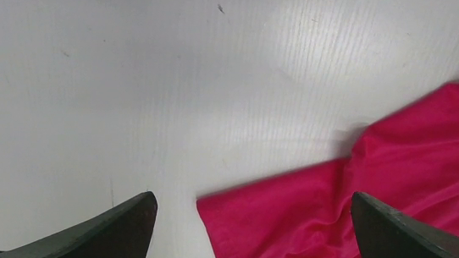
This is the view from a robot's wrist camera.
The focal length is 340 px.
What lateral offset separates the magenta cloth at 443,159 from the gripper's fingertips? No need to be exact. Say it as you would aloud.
right: one hundred eighty-nine millimetres
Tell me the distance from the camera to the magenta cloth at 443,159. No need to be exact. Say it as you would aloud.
three hundred twenty millimetres
